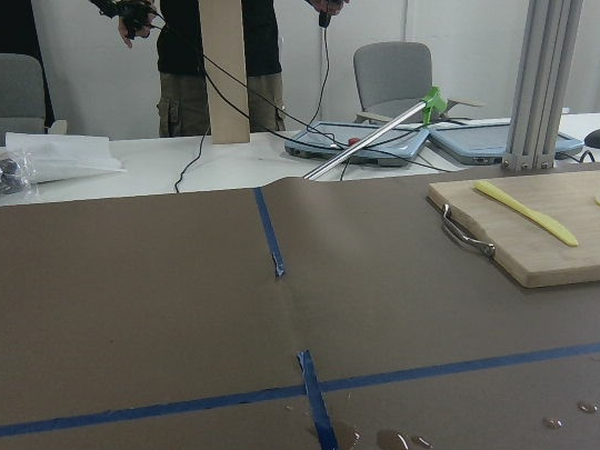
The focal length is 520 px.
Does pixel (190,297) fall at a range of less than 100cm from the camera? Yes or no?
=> yes
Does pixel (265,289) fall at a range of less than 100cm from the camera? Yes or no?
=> yes
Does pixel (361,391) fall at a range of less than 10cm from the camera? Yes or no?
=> no
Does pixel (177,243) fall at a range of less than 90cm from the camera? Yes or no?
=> yes
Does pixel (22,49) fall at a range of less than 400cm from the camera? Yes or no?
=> yes
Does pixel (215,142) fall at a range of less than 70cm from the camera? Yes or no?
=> no
